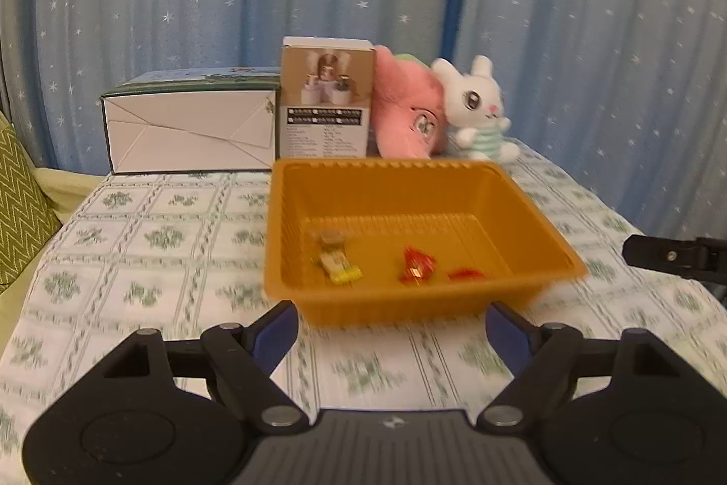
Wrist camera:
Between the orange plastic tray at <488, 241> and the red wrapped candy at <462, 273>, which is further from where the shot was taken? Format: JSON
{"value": "orange plastic tray"}
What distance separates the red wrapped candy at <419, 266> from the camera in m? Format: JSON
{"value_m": 0.356}
